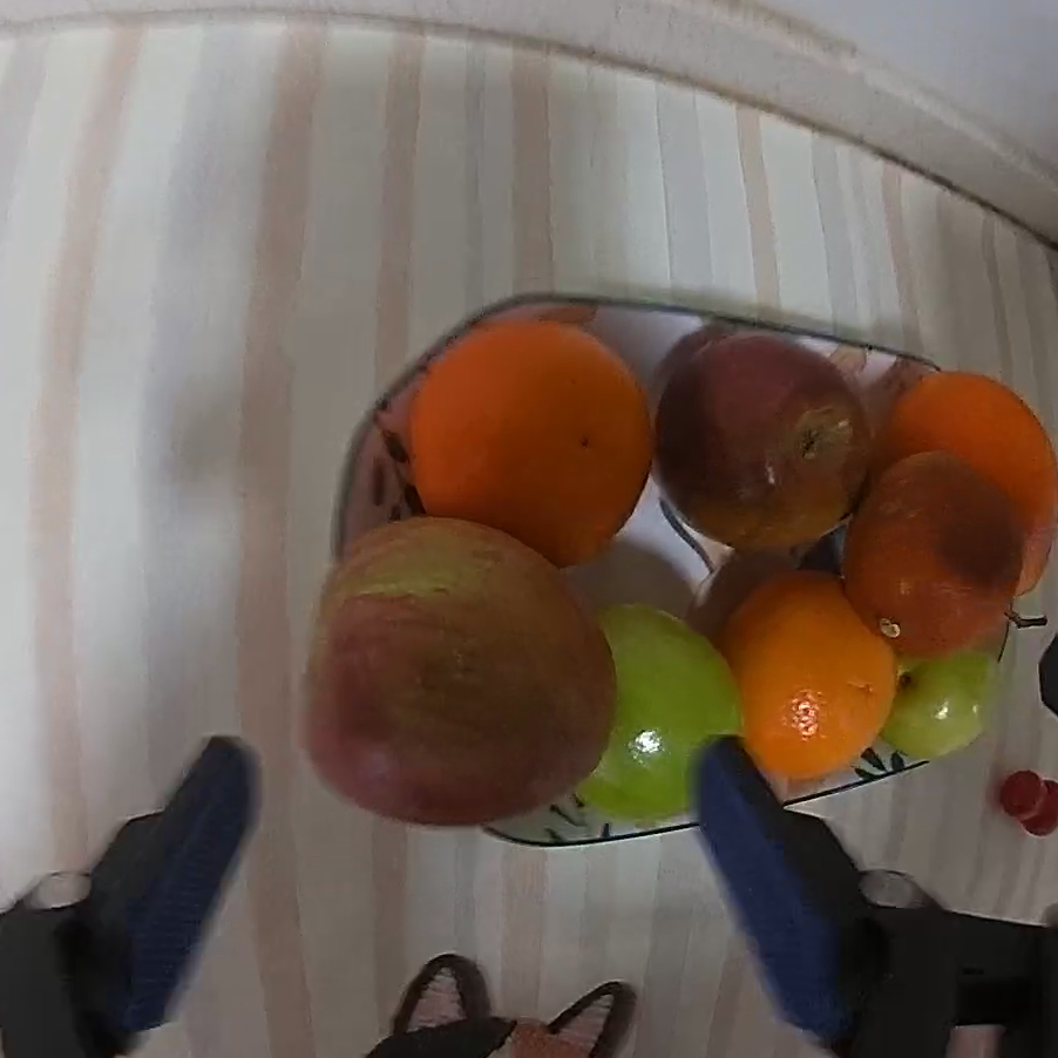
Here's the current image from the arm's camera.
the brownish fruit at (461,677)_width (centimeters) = 6.1
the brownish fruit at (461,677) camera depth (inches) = 4.8
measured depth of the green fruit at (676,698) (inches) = 6.7
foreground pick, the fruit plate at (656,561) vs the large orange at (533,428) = large orange
